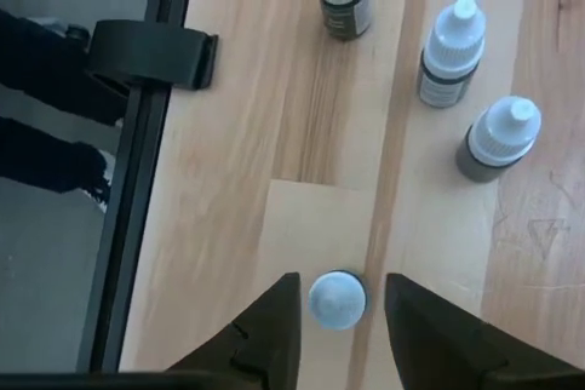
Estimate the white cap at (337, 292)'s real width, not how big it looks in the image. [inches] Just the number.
0.7
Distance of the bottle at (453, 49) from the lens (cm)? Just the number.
11.5
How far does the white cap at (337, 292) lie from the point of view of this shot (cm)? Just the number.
11.7
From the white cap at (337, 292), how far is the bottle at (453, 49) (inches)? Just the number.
3.1
